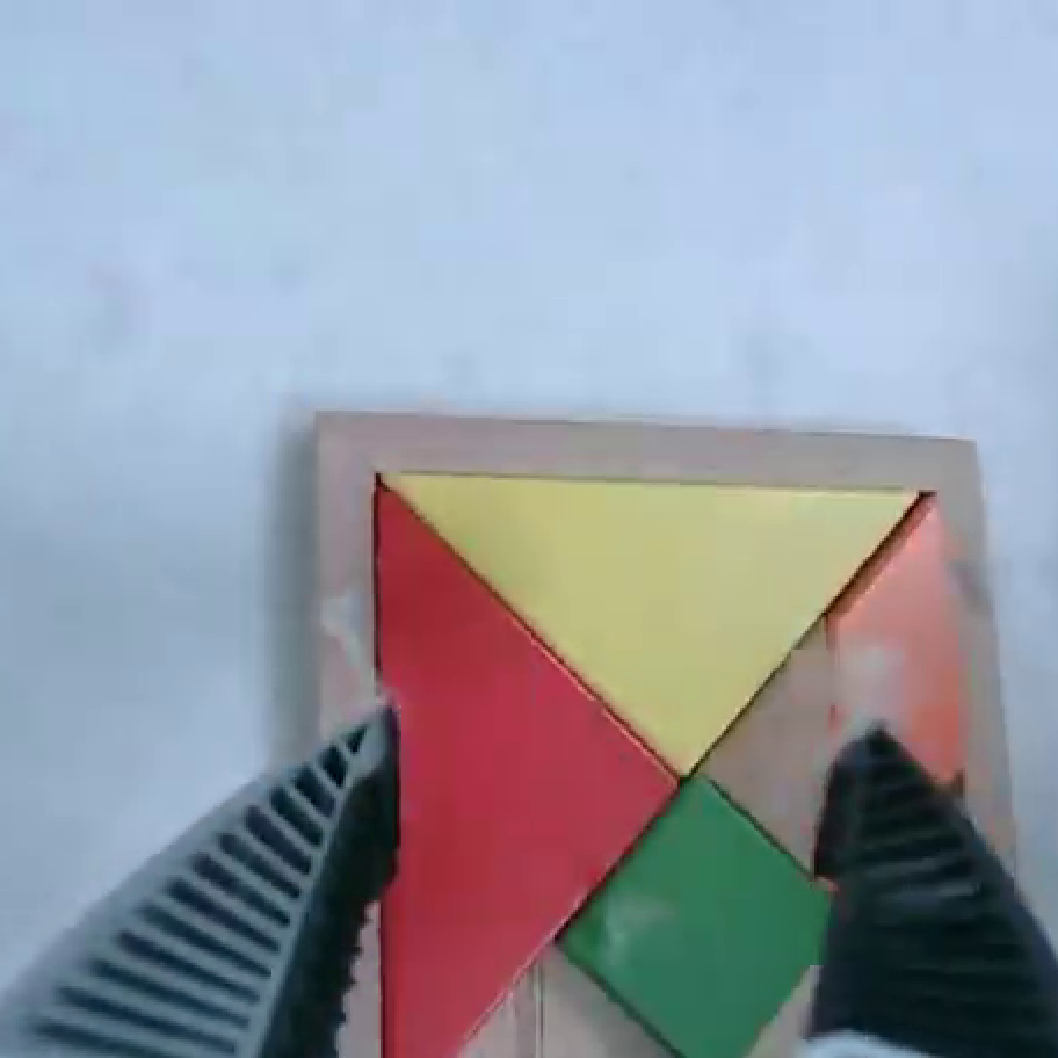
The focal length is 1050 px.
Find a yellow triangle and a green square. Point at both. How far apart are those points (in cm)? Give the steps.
Yellow triangle: pixel (671, 592), depth ≈ 16.7 cm
Green square: pixel (701, 929), depth ≈ 16.1 cm
Offset in the image plane ≈ 5.1 cm
Depth offset = 16.7 - 16.1 = 0.6 cm
Total distance = sqrt(offset in the image plane^2 + depth offset^2) = sqrt(5.1^2 + 0.6^2) = 5.1 cm
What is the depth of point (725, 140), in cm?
19.3
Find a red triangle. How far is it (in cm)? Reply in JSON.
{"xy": [527, 783], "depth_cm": 15.8}
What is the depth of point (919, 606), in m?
0.176
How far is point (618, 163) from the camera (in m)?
0.188
